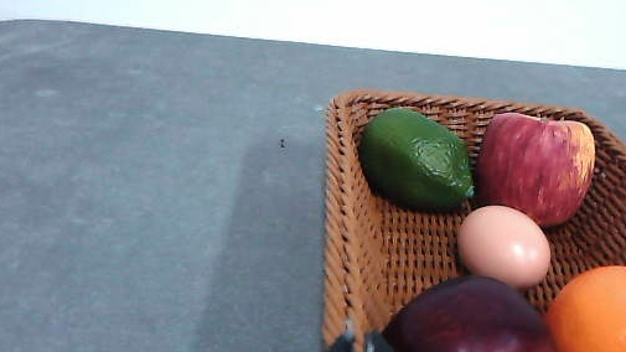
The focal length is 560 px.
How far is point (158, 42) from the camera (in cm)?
64.2
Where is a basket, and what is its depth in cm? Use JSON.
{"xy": [348, 228], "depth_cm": 25.5}
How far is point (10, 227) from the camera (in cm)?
33.4
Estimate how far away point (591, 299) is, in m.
0.23
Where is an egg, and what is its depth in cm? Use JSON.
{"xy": [503, 246], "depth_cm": 28.9}
